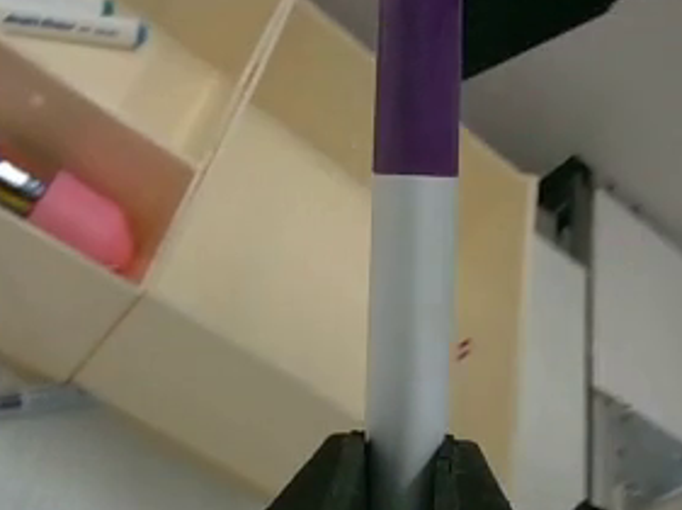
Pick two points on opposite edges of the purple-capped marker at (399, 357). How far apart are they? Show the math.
Physical span ≈ 1.2 cm
Opposite edges: (369, 356), (449, 359)
Apparent span = √((449 - 369)² + (359 - 356)²) = 80 px
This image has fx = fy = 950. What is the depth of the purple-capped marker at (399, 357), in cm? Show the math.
Distance = focal length × physical span / apparent span = 950 × 1.2 / 80 = 14.2 cm
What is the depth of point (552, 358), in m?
0.603
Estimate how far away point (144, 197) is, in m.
0.379
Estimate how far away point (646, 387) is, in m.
0.650
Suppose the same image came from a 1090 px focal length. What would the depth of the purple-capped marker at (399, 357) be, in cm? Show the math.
Distance = focal length × physical span / apparent span = 1090 × 1.2 / 80 = 16.4 cm
